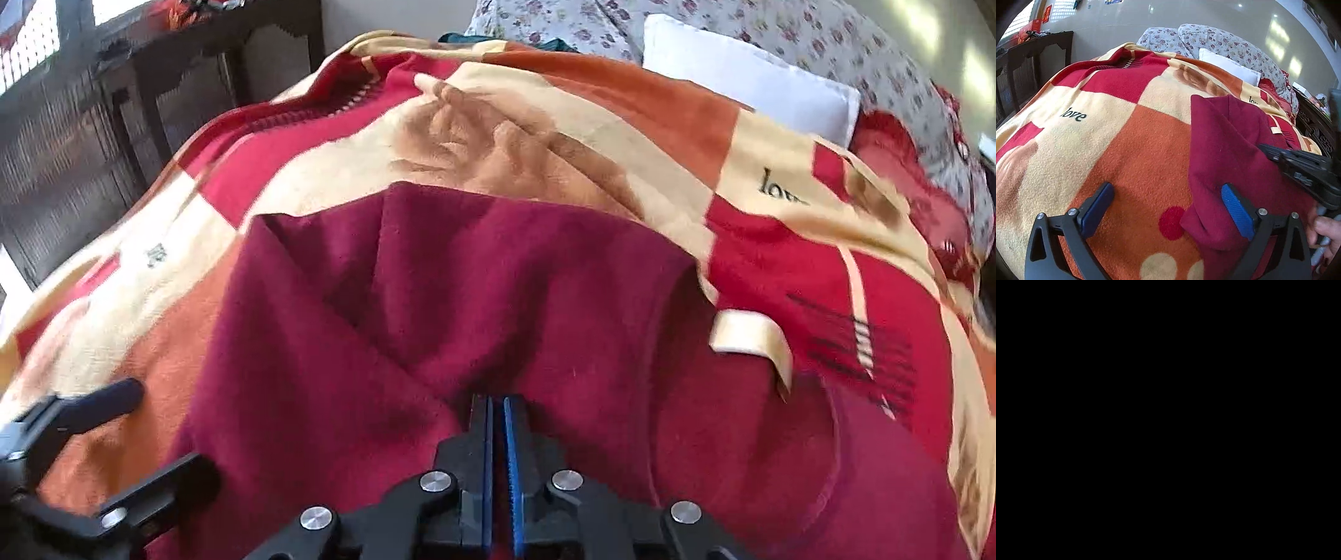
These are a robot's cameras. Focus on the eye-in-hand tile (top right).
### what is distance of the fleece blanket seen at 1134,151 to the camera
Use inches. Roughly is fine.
Around 5 in.

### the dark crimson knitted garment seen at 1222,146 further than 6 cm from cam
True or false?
True

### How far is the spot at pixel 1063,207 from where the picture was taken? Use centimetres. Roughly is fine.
It's about 7 cm away.

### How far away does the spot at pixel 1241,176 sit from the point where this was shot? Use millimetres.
Its depth is about 121 mm.

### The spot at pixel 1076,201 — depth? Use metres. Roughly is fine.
The spot at pixel 1076,201 sits about 0.08 m away.

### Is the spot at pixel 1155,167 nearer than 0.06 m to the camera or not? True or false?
False

